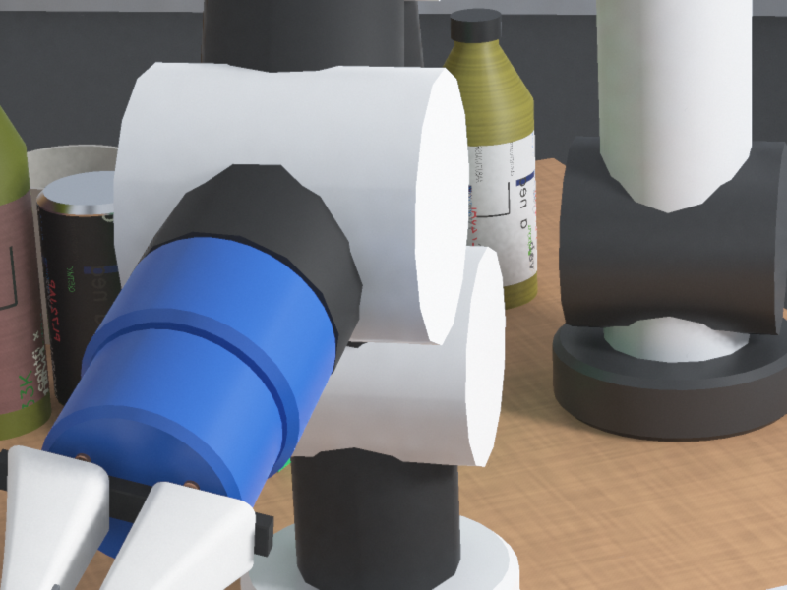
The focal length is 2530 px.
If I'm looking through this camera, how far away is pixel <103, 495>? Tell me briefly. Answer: The z-distance from the camera to pixel <103, 495> is 0.74 m.
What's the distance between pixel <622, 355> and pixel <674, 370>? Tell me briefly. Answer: The straight-line distance between pixel <622, 355> and pixel <674, 370> is 0.03 m.
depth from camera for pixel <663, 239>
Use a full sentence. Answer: Seen from the camera, pixel <663, 239> lies at a depth of 1.29 m.
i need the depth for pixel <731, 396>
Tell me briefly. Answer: The distance between the lens and pixel <731, 396> is 1.31 m.
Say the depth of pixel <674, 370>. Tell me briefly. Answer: In camera coordinates, pixel <674, 370> has a depth of 1.32 m.
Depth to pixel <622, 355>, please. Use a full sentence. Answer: From the look of it, pixel <622, 355> is 1.34 m from the camera.
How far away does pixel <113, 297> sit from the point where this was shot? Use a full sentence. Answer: In this image, the depth of pixel <113, 297> is roughly 1.35 m.
